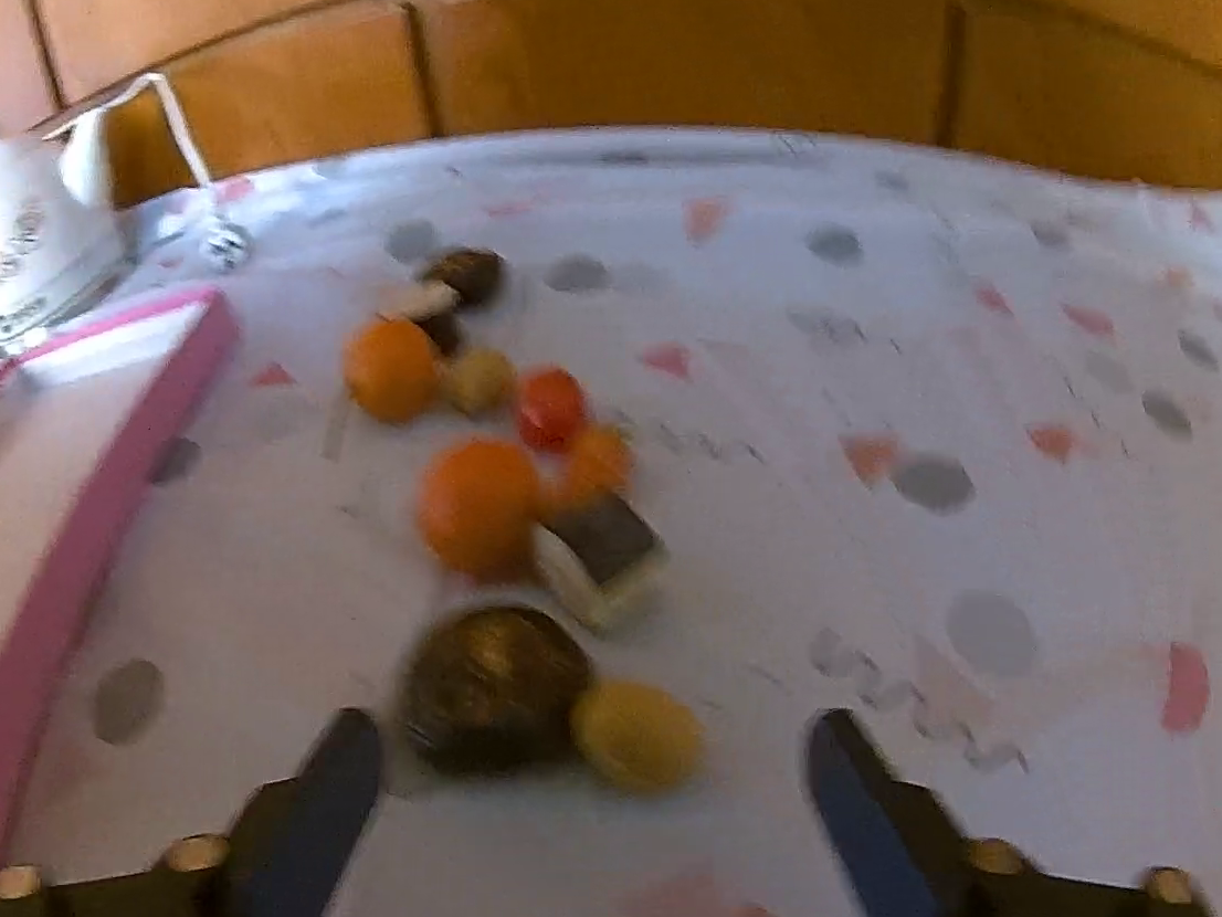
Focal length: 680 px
hey which is further back, the red tomato or the small yellow-brown fruit at (x=635, y=733)
=> the red tomato
5 cm of clearance, enough for the red tomato?
=> yep
How far from the small yellow-brown fruit at (x=635, y=733) is the white kettle at (x=40, y=249) (cm)?
=> approx. 54 cm
Before I do anything, I need to know how wide the small yellow-brown fruit at (x=635, y=733) is. In cm, please.
=> approx. 3 cm
